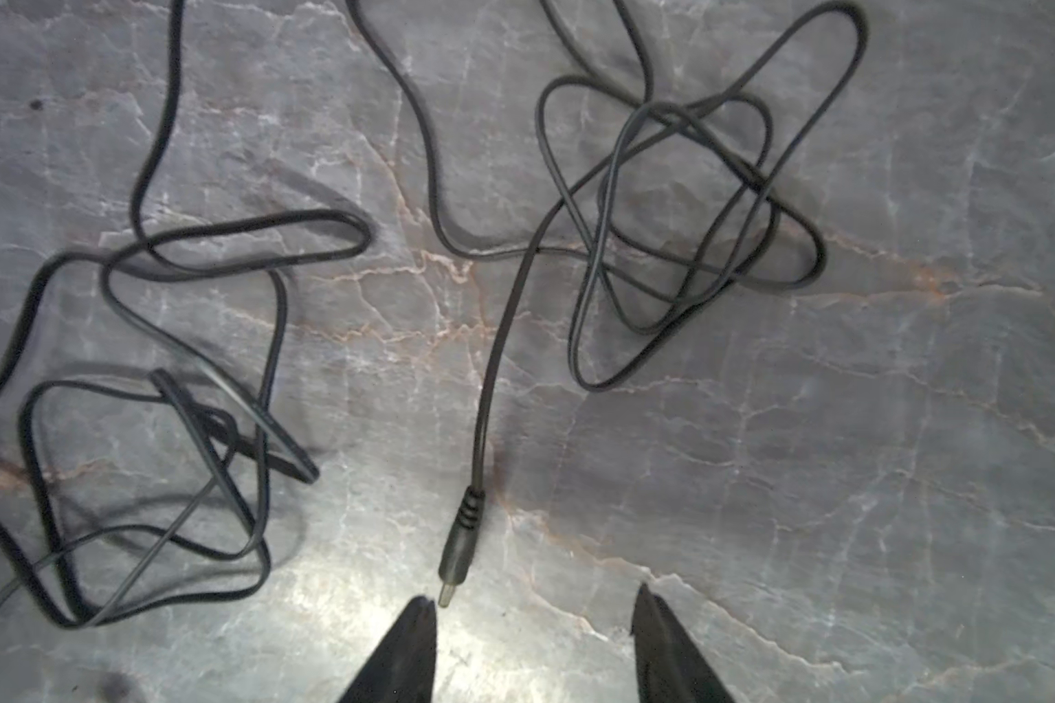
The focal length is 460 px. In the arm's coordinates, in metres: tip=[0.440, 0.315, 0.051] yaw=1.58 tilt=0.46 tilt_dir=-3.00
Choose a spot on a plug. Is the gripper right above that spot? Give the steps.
Plug: at (460, 544)
Where the gripper would land: (537, 548)
Gap right in the image ≈ -0.020 m
Gap up in the image ≈ 0.003 m
Image right, in the arm's axes = (cos(yaw), sin(yaw)) = (cos(1.58), sin(1.58)) = (-0.009, 1.000)
Image up, in the arm's axes = (-sin(yaw), cos(yaw)) = (-1.000, -0.009)
Move = gap right · image right + gap up · image up = -0.020 · (-0.009, 1.000) + 0.003 · (-1.000, -0.009) = (-0.003, -0.020) m
Target = tip + move = (0.440, 0.315) + (-0.003, -0.020) = (0.437, 0.295) m
Distance to move = √((-0.003)² + (-0.020)²) = 0.02022 m
Lined up (within 0.02 m)? 0.02022 ≥ 0.02, so no
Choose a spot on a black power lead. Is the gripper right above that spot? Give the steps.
Black power lead: at (680, 121)
Where the gripper would land: (537, 548)
Gap right in the image ≈ 0.038 m
Gap up in the image ≈ 0.108 m
Image right, in the arm's axes = (cos(yaw), sin(yaw)) = (cos(1.58), sin(1.58)) = (-0.009, 1.000)
Image up, in the arm's axes = (-sin(yaw), cos(yaw)) = (-1.000, -0.009)
Move = gap right · image right + gap up · image up = 0.038 · (-0.009, 1.000) + 0.108 · (-1.000, -0.009) = (-0.108, 0.037) m
Target = tip + move = (0.440, 0.315) + (-0.108, 0.037) = (0.332, 0.352) m
Distance to move = √((-0.108)² + 0.037²) = 0.114 m
Lined up (within 0.02 m)? 0.114 ≥ 0.02, so no
